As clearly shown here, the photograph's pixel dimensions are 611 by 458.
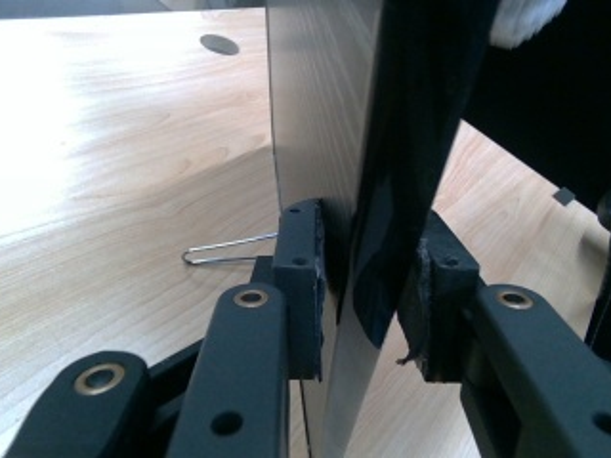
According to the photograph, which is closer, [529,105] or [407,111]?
[407,111]

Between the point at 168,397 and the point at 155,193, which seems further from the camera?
the point at 155,193

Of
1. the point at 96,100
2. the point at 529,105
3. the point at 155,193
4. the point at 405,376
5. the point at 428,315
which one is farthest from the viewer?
the point at 529,105

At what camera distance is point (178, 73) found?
17.54 inches

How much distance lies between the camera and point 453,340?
0.08 meters

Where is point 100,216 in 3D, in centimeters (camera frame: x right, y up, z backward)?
(-14.4, 0.9, -29.3)

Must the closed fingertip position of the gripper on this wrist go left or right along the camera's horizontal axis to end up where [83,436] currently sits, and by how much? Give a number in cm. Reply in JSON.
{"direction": "left", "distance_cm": 3.9}

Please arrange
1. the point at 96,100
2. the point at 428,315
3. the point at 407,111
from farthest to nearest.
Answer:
the point at 96,100
the point at 428,315
the point at 407,111

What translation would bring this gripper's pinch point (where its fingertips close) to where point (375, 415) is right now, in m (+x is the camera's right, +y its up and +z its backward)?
(0.032, -0.116, -0.150)

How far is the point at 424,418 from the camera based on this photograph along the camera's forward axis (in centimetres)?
27.1

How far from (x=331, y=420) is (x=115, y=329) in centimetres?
16.8

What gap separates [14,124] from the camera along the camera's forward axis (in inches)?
12.75

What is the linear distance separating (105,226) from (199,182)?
85 millimetres

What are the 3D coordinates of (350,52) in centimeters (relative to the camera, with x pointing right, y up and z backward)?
(0.8, 3.0, -7.0)

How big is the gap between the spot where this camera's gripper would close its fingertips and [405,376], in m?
0.21

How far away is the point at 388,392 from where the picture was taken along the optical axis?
0.903ft

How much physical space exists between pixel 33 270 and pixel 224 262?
0.383 feet

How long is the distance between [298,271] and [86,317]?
210 millimetres

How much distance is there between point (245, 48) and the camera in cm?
53.3

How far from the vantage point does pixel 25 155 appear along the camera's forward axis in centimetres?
30.8

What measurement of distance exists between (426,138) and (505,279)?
0.38 m

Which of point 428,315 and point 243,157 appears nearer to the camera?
point 428,315

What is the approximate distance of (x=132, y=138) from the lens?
35.6cm

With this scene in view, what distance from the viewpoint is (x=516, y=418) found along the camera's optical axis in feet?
0.22

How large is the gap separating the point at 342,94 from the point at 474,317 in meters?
0.05

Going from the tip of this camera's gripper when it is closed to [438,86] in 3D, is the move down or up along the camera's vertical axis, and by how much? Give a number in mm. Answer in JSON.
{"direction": "up", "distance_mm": 22}

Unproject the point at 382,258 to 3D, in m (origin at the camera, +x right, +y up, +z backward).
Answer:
(0.015, -0.006, -0.078)
